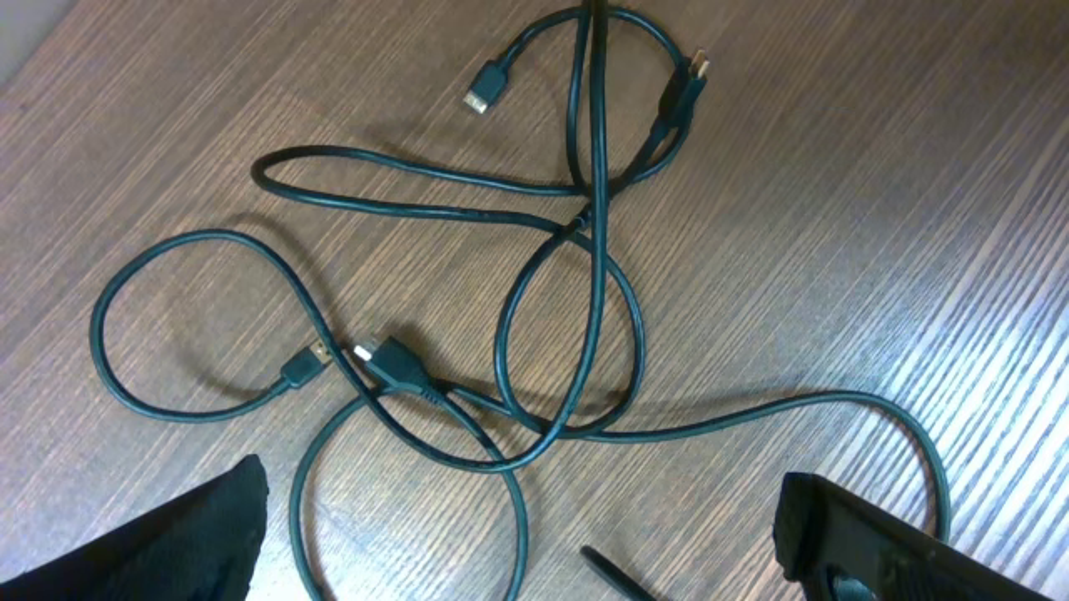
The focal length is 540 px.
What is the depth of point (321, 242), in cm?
30.5
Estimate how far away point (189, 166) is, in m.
0.317
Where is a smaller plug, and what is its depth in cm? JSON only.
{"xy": [306, 364], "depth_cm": 28.8}
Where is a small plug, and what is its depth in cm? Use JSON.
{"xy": [488, 85], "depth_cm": 30.0}
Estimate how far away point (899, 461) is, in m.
0.271
